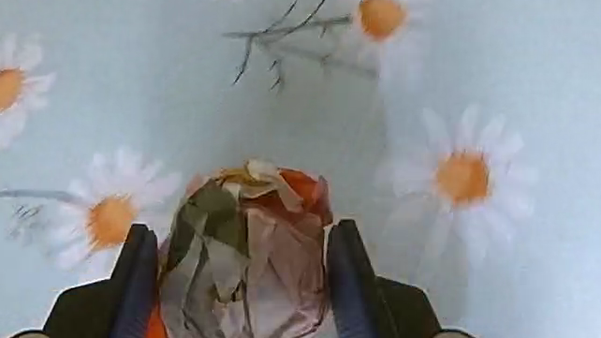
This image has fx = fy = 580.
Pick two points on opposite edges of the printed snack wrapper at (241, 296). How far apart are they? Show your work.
Real size ≈ 3.3 cm
Edges: (160, 278), (325, 315)
Size in pixels = √((325 − 160)² + (315 − 278)²) = 169 px
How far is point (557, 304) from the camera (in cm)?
15.2
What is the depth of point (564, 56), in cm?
18.9
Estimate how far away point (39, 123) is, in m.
0.260
